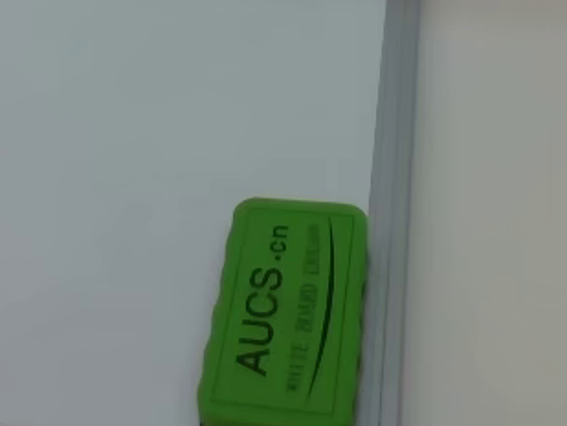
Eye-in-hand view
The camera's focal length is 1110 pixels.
The distance from the camera to the spot at pixel (131, 349) is 43.9 centimeters.
The spot at pixel (158, 133) is at a depth of 51.5 centimeters.
In the real scene, the spot at pixel (131, 349) and the spot at pixel (158, 133) are separated by 11.8 centimeters, point to point.
The spot at pixel (463, 85) appears at a camera distance of 53.9 centimeters.
